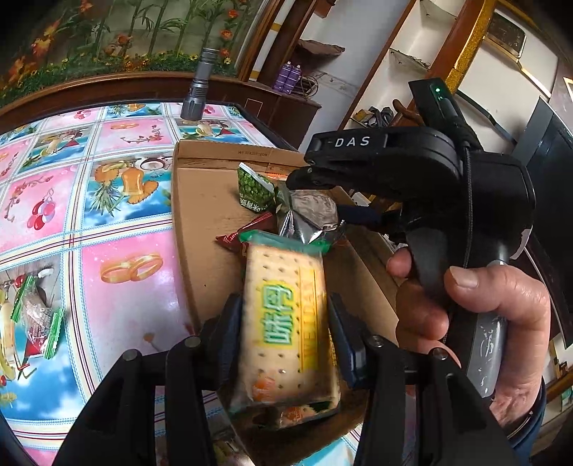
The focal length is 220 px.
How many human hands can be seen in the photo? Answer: One human hand can be seen.
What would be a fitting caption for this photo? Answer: A hand-held black gripper reaches over a brown container of packaged snacks on a colourful tablecloth.
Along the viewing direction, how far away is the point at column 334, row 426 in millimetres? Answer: 95
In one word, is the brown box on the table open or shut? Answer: Open
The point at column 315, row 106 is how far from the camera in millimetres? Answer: 1366
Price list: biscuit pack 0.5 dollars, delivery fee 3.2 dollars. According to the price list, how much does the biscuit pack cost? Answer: 0.5 dollars
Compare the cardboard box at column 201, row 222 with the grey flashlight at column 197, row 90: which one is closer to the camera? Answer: cardboard box
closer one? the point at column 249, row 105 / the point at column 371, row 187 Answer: point at column 371, row 187
